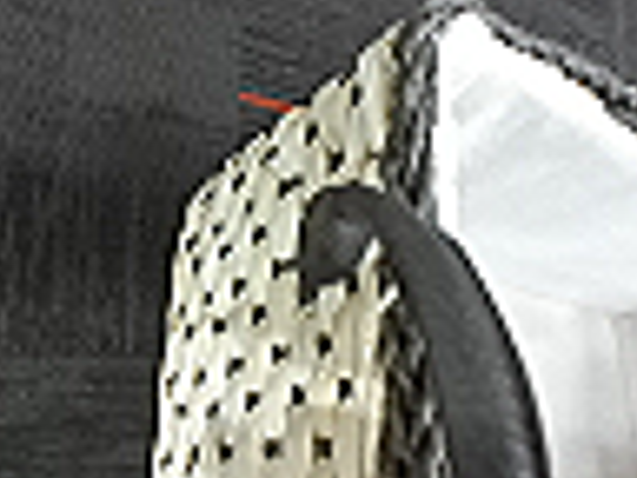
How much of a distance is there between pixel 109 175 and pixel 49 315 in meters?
0.126

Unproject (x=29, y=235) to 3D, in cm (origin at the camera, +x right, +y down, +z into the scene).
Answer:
(-22.8, -0.2, 47.2)

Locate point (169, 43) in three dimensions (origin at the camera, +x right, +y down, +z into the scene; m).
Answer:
(-0.136, -0.177, 0.555)

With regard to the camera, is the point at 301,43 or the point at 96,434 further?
the point at 301,43

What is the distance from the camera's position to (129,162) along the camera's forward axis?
52.3 cm

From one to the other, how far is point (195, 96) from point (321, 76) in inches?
5.96

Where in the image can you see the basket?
(275, 388)

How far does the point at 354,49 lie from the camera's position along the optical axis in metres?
0.680

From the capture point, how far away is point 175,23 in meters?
0.561

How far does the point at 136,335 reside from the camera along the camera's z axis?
1.675ft

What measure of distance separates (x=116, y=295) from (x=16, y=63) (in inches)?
7.86

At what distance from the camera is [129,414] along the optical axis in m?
0.500

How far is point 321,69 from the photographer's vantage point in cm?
65.2

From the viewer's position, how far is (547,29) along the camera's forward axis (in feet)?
2.896

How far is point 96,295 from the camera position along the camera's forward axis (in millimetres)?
496

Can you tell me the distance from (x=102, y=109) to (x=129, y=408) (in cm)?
25.6
